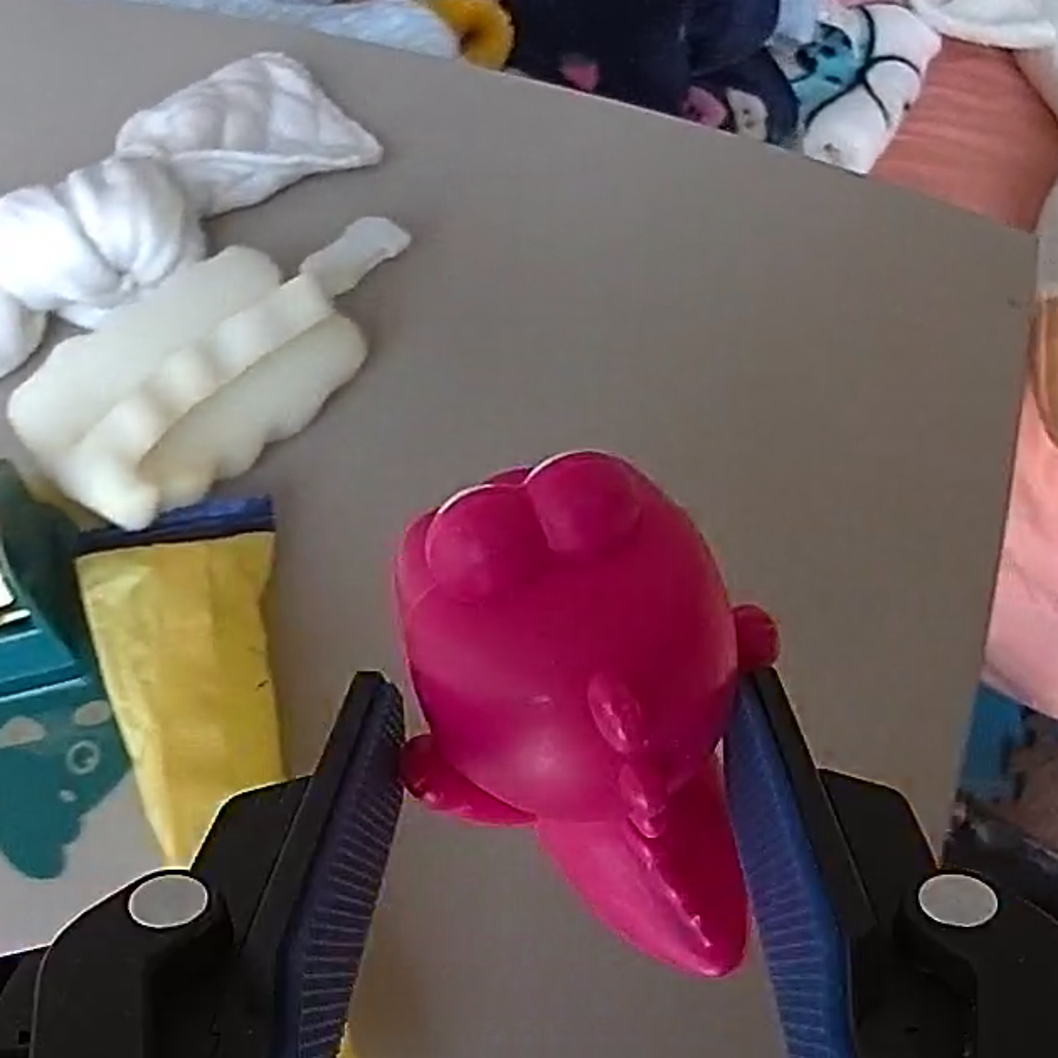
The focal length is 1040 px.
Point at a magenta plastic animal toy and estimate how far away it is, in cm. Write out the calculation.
Position in the image: (567, 616)
Edges: (414, 689), (723, 722)
Apparent size = sqrt((723 - 414)^2 + (722 - 689)^2) = 311 px
Actual size ≈ 3.2 cm
Depth = focal length * actual size / apparent size = 1040 * 3.2 / 311 = 10.7 cm
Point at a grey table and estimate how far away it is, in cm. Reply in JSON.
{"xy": [651, 347], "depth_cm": 28.4}
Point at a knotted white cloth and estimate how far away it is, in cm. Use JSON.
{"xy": [29, 263], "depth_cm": 24.0}
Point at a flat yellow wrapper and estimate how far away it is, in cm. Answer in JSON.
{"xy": [189, 700], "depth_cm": 18.6}
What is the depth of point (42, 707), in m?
0.210
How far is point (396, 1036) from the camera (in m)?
0.177
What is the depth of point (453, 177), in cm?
32.2
